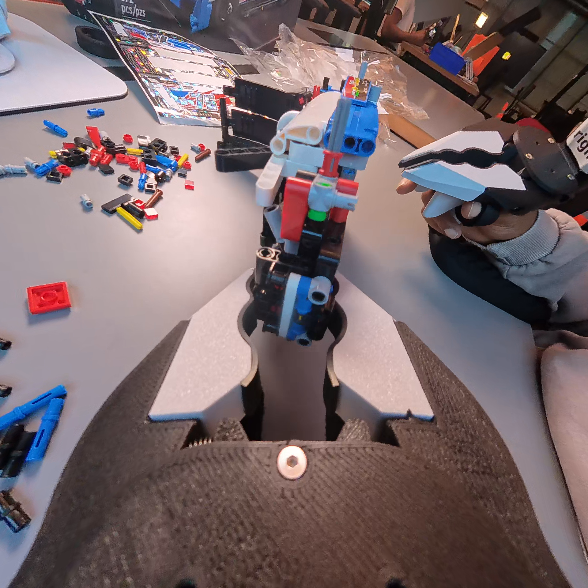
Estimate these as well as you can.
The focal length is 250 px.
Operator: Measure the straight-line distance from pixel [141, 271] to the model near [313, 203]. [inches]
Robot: 5.5in.
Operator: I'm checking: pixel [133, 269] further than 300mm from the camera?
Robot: No.
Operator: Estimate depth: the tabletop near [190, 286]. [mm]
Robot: 176mm.
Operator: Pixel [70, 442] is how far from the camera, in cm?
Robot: 11.2cm.
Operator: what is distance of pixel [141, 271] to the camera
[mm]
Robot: 169mm.
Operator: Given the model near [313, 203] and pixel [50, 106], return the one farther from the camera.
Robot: Pixel [50, 106].
